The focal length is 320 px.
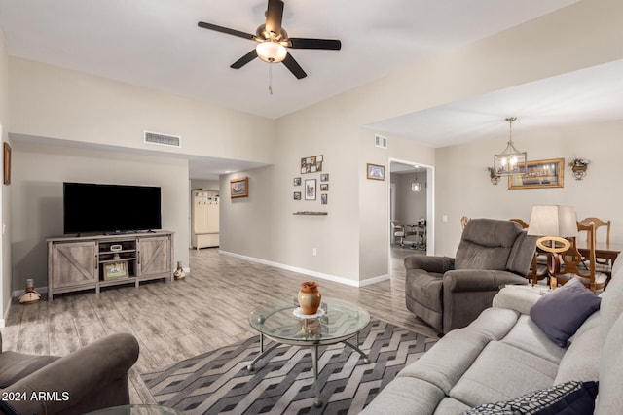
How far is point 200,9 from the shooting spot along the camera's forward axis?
113 inches

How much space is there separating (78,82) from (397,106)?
4.21 meters

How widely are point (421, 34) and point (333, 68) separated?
3.79 ft

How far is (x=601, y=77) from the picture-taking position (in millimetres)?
2955

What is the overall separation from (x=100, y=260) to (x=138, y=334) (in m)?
2.05

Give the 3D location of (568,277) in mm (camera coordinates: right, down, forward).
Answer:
(2814, 769, 3465)

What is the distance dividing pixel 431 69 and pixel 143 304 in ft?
14.8

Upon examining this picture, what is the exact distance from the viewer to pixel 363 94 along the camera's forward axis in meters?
4.60

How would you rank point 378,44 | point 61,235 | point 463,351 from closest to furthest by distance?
point 463,351 < point 378,44 < point 61,235

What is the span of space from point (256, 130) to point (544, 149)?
4959 millimetres

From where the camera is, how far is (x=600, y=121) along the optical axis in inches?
179

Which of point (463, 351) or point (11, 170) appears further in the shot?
point (11, 170)

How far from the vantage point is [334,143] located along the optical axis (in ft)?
16.8

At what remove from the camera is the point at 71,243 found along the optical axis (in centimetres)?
411

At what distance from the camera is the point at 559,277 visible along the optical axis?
3455 mm

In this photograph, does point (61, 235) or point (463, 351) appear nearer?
point (463, 351)

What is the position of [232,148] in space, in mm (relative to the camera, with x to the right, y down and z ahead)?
(-1430, -1070, 5691)

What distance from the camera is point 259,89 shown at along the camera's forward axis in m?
4.73

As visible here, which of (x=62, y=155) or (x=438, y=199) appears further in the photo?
(x=438, y=199)

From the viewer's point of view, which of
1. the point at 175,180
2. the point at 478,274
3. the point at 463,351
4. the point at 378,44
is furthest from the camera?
the point at 175,180

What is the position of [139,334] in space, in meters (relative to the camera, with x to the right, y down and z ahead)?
(-1.60, 1.19, 2.94)

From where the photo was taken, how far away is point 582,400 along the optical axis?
74cm

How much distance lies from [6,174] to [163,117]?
2075mm
